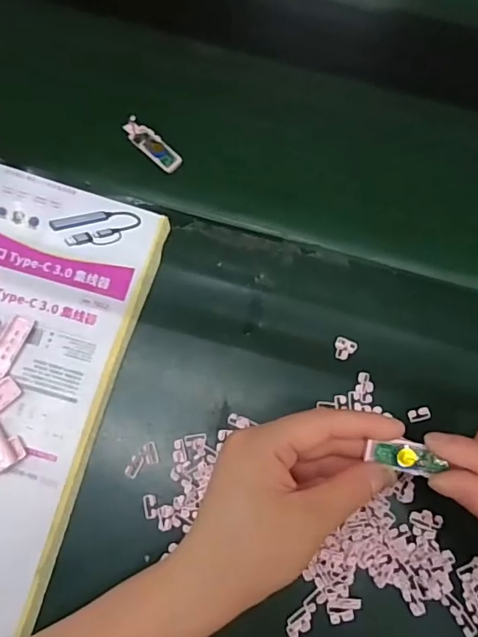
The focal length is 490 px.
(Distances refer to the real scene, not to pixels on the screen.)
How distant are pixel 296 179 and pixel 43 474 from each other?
0.310 metres

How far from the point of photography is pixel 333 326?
1.177ft

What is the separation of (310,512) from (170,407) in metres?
0.138

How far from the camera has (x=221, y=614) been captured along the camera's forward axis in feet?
0.760

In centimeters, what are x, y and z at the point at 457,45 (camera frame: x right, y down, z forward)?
(20.3, -25.4, 46.0)

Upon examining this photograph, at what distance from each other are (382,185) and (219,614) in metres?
0.343

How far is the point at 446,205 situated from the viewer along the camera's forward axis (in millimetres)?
403

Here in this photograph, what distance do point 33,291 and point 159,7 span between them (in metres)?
0.406

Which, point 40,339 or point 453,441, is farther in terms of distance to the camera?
point 40,339

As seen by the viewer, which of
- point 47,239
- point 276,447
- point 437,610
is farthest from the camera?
point 47,239

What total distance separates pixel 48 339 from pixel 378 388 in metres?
0.236

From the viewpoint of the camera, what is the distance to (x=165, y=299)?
0.360 meters

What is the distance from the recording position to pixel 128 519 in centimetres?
32.5

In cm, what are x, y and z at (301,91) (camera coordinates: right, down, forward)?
(5.5, -19.9, 43.3)

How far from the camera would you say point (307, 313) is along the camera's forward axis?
0.361 meters

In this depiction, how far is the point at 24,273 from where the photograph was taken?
0.360 m

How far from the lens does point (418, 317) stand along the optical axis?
36.1 cm

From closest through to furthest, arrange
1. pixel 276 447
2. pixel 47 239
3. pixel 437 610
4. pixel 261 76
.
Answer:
pixel 276 447 → pixel 437 610 → pixel 47 239 → pixel 261 76

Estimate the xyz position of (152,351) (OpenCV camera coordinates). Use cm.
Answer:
(-6.1, 2.4, 35.0)

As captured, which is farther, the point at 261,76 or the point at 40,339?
the point at 261,76

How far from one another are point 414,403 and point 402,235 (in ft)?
0.473

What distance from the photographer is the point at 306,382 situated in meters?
0.352

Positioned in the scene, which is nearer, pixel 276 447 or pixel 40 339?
pixel 276 447
